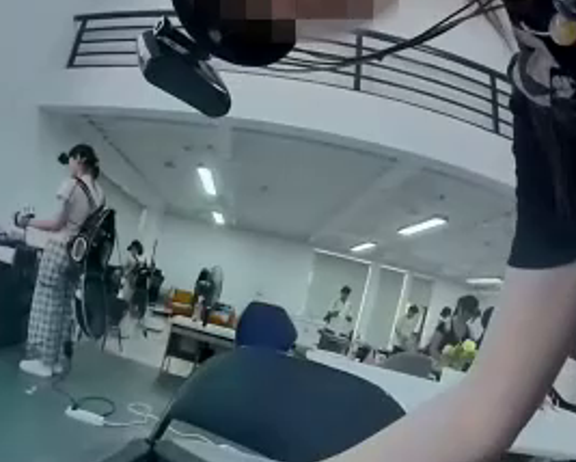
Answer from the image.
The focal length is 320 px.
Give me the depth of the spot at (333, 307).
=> Measured from the camera, the spot at (333, 307) is 6.085 meters away.
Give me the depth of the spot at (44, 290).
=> Measured from the camera, the spot at (44, 290) is 1.568 meters away.
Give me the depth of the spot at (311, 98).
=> Measured from the camera, the spot at (311, 98) is 2.958 meters away.
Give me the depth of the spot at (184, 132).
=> Measured from the camera, the spot at (184, 132) is 3.754 meters away.
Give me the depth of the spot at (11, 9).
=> Measured from the camera, the spot at (11, 9) is 1.999 meters away.
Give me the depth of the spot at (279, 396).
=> Measured from the camera, the spot at (279, 396) is 0.537 meters away.
